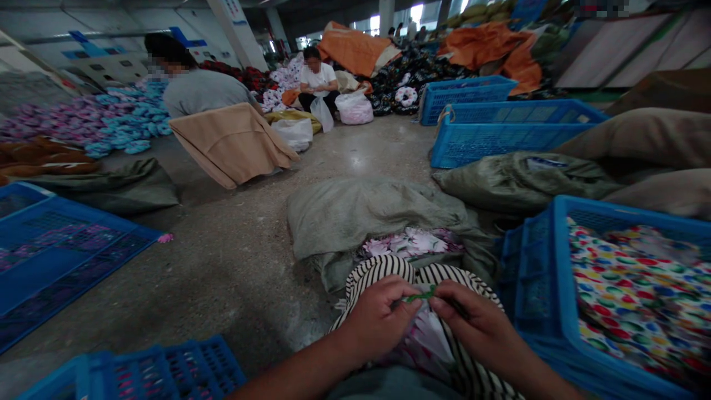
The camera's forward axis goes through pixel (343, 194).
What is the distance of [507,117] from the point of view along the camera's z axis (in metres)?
1.158

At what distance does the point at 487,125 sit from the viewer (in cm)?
91.0

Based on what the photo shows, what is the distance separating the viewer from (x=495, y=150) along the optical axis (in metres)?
1.052

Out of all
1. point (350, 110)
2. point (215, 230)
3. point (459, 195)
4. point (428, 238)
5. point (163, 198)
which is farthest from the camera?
point (350, 110)

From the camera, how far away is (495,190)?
726 mm

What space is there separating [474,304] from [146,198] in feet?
6.203

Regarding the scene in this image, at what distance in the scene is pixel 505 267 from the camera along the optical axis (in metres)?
0.565

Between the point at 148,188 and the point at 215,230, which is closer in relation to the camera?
the point at 215,230

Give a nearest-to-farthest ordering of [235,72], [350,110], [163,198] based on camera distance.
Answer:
[163,198], [350,110], [235,72]

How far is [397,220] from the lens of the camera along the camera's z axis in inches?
29.00

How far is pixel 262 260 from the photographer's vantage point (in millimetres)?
858

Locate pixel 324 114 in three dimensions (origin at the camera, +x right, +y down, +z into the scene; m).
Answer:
(-0.218, -1.186, 1.906)

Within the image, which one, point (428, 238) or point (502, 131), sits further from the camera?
point (502, 131)

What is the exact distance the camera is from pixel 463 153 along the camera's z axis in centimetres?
112.0

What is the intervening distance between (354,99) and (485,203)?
2013 mm

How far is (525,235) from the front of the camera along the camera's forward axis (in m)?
0.549

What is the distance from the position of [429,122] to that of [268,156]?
171.8 cm

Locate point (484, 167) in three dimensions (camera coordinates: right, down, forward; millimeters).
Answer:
(670, -173, 808)

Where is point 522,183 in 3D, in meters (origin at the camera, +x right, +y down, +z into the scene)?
(0.725, -0.059, 0.686)

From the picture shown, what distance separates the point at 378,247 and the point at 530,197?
65.2 cm

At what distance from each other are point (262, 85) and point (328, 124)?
2.265 metres

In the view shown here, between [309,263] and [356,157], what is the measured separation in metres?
1.218
